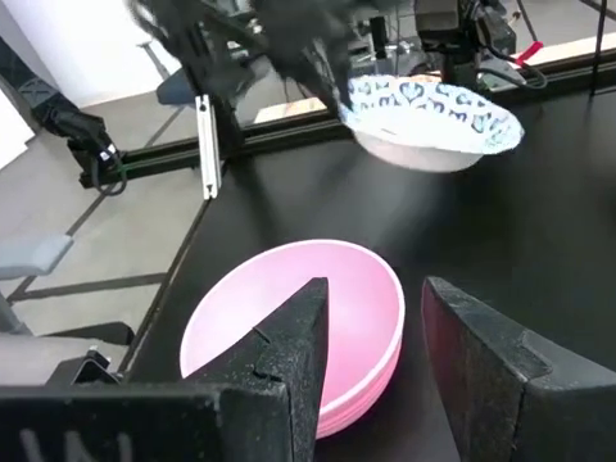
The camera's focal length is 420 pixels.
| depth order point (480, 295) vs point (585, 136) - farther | point (585, 136) |
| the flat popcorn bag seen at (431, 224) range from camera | flat popcorn bag not visible |
